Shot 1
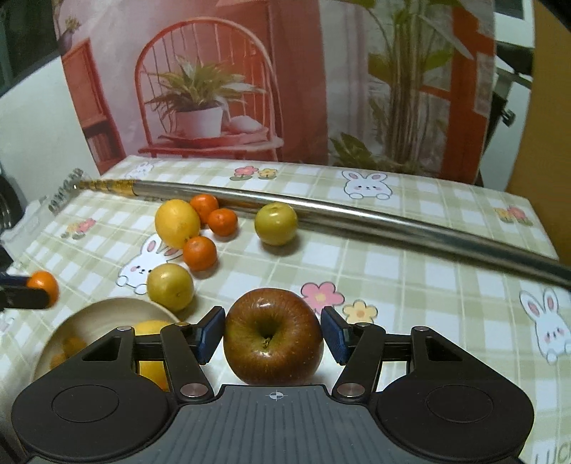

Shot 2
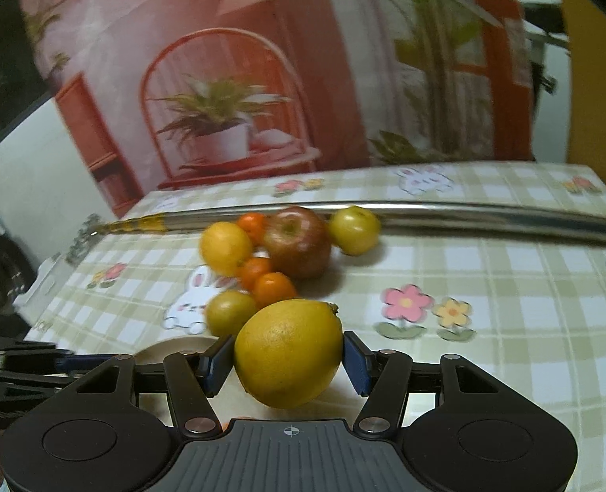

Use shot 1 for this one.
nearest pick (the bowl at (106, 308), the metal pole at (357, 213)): bowl
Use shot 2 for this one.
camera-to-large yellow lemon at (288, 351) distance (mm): 114
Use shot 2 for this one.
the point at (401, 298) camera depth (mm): 233
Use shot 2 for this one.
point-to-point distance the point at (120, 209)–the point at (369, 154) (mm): 792
